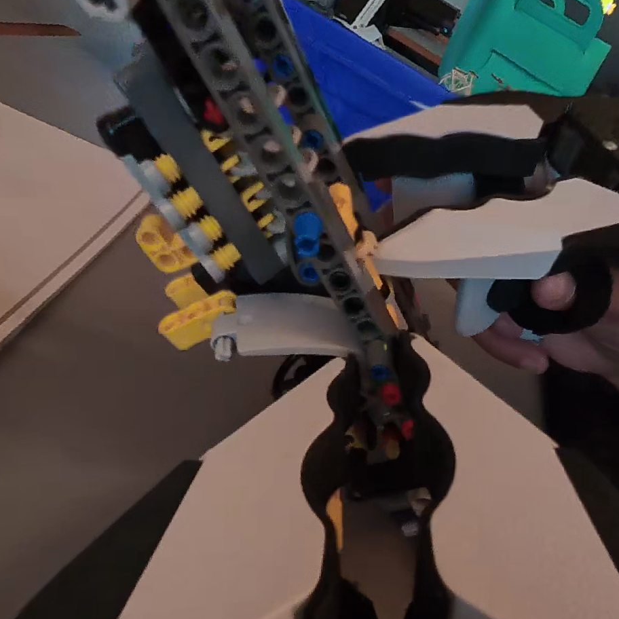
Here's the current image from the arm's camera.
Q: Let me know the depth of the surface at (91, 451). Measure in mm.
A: roughly 207 mm
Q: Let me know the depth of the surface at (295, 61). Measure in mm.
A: roughly 127 mm
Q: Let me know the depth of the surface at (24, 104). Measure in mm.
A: roughly 422 mm
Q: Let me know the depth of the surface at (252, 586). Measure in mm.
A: roughly 68 mm
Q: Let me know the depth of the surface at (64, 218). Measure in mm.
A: roughly 324 mm
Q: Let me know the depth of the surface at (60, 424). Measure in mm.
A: roughly 212 mm
